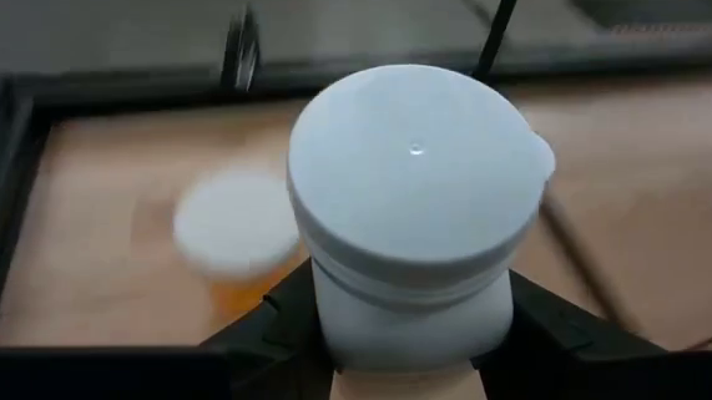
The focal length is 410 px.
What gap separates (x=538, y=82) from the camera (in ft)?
1.131

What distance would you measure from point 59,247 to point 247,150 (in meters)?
0.112

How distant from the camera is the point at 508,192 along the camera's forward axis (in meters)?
0.060

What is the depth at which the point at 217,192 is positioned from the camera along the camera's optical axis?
0.528 feet

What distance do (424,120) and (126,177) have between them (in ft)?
0.745

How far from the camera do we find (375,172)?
0.204 ft

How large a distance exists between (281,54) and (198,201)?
1.816 metres

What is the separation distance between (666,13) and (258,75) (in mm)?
3050

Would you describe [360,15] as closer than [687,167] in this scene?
No

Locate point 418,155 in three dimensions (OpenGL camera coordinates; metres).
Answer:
(0.010, 0.007, -0.063)

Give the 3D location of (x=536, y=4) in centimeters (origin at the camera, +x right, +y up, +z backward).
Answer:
(106.3, 115.1, -231.3)

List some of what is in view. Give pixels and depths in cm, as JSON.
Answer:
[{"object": "white bottle", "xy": [413, 214], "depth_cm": 5.9}]

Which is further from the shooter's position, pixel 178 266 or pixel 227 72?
pixel 227 72

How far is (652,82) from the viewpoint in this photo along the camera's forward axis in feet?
1.209

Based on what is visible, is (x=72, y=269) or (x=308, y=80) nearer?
(x=72, y=269)

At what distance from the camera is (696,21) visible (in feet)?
7.638

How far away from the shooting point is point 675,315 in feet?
0.700

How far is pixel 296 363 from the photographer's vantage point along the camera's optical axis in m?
0.057
